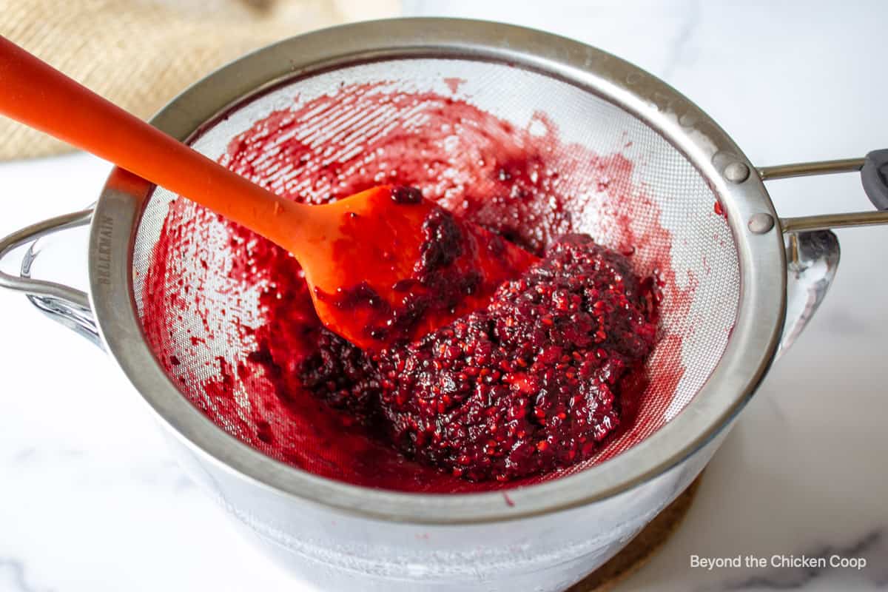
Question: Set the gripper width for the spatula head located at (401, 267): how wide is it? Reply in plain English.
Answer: Somewhere near 4.6 cm.

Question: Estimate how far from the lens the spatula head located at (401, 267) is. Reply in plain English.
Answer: About 40.8 cm from the camera.

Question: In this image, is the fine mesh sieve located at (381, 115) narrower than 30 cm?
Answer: yep

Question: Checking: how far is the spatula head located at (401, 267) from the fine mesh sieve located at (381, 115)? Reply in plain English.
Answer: roughly 5.9 cm

